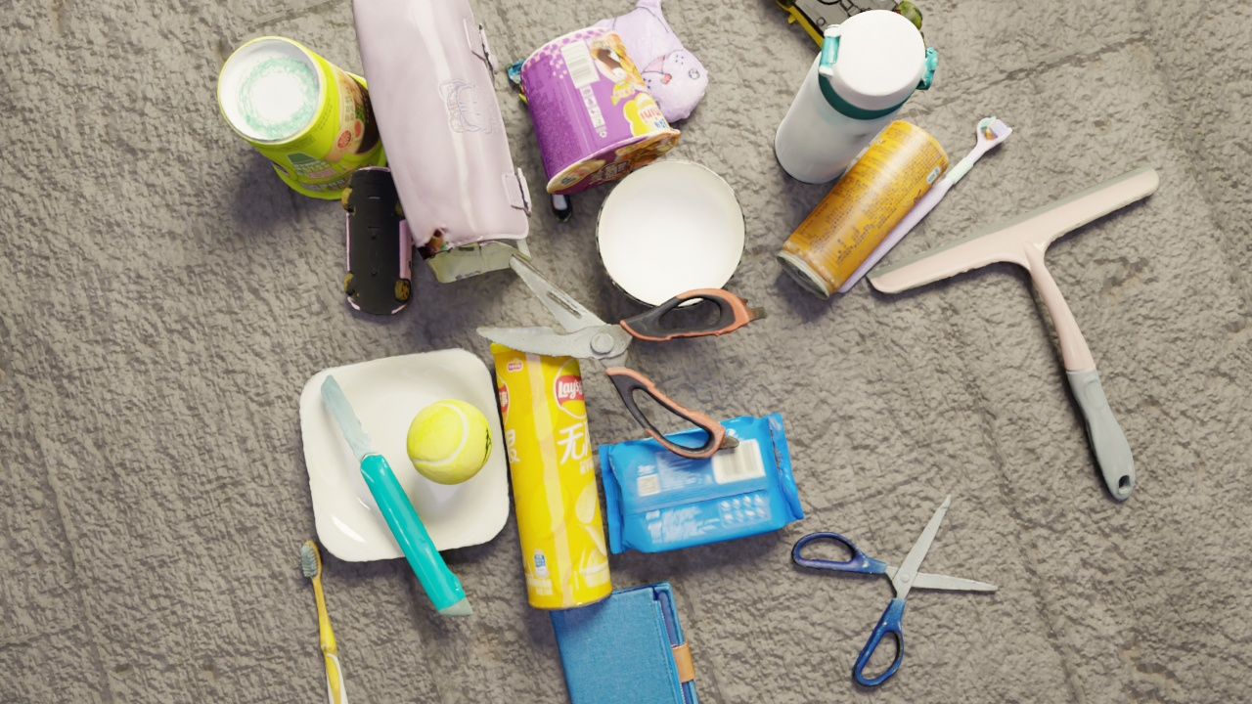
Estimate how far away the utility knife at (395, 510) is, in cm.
71.8
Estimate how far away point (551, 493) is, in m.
0.68
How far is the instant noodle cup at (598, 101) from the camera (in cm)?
70.3
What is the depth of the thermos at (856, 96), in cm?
63.8
